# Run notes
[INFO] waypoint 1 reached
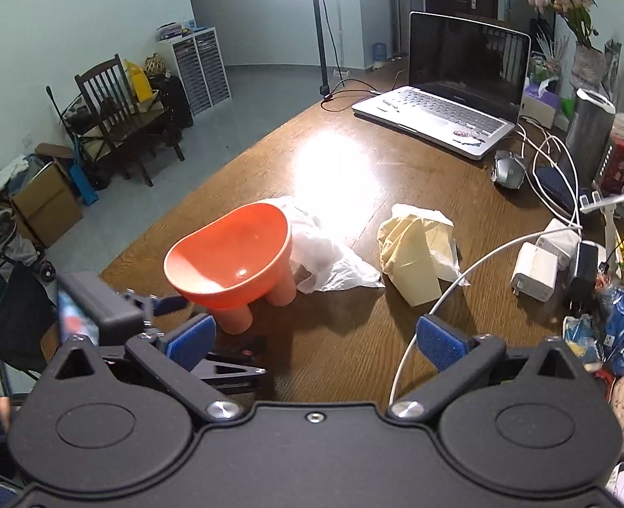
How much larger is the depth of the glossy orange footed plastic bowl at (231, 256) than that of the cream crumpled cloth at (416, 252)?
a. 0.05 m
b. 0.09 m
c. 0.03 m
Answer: a
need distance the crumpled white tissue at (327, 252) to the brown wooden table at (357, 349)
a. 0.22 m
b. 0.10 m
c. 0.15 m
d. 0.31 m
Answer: b
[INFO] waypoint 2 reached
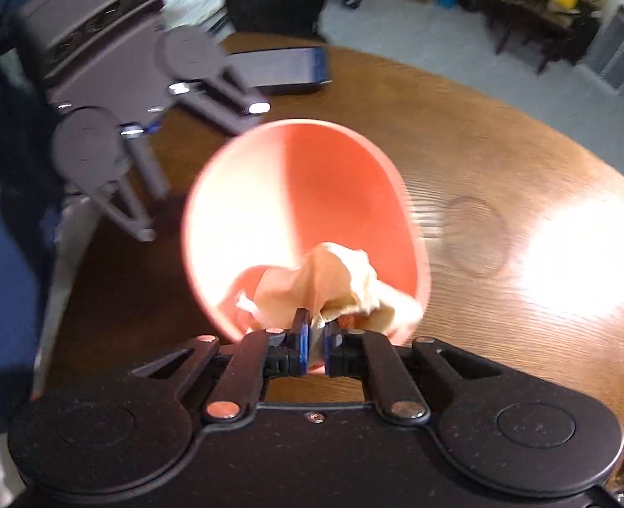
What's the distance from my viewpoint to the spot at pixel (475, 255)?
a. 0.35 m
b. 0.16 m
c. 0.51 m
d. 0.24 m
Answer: d
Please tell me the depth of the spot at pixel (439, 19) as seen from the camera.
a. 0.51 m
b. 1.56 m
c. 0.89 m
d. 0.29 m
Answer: b
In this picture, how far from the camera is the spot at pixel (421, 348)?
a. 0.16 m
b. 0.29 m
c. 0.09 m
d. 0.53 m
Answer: c
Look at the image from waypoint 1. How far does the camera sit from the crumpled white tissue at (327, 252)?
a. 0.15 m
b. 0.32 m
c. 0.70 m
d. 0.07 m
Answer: b
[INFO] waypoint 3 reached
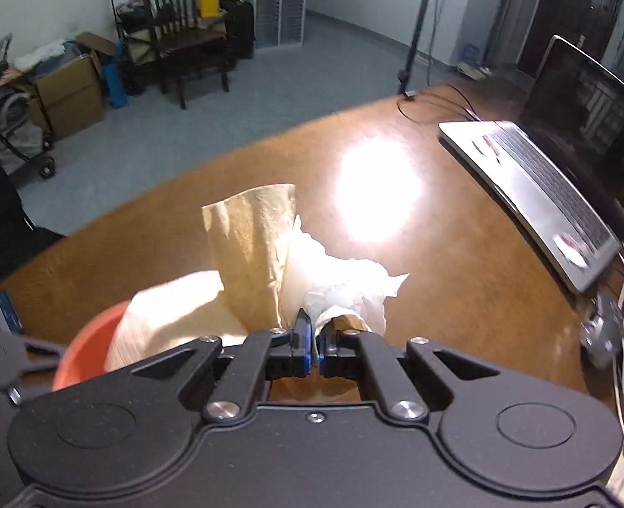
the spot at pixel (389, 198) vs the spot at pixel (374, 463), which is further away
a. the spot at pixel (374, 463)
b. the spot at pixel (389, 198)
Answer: b
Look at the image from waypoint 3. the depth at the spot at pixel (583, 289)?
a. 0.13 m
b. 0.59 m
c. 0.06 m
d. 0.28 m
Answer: d
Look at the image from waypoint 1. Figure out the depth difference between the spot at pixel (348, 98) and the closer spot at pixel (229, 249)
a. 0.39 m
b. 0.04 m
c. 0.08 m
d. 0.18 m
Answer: a
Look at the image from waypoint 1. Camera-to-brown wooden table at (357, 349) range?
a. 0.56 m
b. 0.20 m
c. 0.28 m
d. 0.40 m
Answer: c
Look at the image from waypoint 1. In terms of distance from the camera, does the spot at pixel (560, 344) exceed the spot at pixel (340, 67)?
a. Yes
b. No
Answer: b
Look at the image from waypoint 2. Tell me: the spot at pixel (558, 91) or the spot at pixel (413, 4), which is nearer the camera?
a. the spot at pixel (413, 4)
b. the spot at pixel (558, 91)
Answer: b
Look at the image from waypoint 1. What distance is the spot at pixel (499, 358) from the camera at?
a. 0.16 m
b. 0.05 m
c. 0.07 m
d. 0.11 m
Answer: c
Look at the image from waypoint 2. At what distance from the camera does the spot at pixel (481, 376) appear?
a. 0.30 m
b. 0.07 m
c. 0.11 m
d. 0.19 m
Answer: b
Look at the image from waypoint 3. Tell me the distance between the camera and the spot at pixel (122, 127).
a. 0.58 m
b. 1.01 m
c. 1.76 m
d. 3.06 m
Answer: c
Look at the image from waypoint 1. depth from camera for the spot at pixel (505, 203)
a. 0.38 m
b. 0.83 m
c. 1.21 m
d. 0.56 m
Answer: a
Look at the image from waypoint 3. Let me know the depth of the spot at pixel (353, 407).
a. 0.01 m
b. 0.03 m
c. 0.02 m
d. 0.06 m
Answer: d
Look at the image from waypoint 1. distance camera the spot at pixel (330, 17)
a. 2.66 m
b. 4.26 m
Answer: a
